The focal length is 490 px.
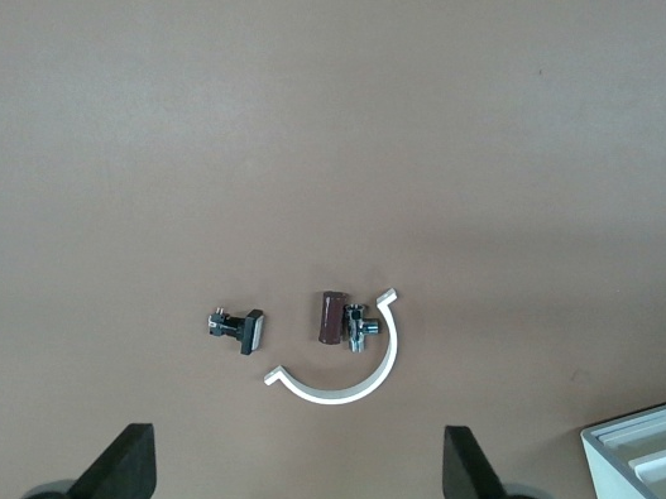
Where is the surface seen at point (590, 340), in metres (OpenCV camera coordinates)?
(0.333, 0.118, 0.627)

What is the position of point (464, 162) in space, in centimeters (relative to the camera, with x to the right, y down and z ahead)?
(15.6, -10.3, 58.7)

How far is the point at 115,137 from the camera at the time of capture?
0.58m

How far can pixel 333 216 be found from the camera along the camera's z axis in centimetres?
59.6

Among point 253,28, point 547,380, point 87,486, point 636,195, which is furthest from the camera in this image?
point 547,380

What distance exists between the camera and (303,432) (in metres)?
0.64

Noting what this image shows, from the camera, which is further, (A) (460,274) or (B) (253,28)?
(A) (460,274)

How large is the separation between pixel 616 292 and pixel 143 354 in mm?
608

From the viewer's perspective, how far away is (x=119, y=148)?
57.9 centimetres

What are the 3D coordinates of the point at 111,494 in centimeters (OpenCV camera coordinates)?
(-5.5, 6.1, 11.9)

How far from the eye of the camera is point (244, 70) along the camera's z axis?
56.6cm

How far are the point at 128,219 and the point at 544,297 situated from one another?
1.722 feet

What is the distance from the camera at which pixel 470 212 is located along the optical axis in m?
0.60

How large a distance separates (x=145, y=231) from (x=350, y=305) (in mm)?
266

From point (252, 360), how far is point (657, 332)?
0.53 metres

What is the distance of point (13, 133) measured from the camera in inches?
22.59

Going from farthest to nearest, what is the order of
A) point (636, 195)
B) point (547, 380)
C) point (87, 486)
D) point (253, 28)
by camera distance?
1. point (547, 380)
2. point (636, 195)
3. point (253, 28)
4. point (87, 486)

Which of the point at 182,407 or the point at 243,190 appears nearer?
the point at 243,190

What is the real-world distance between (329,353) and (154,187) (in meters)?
0.30

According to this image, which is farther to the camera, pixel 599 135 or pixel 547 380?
pixel 547 380

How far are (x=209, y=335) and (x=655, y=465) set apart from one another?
21.74 inches

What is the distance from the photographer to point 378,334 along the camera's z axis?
2.035ft

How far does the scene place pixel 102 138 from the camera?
0.58m
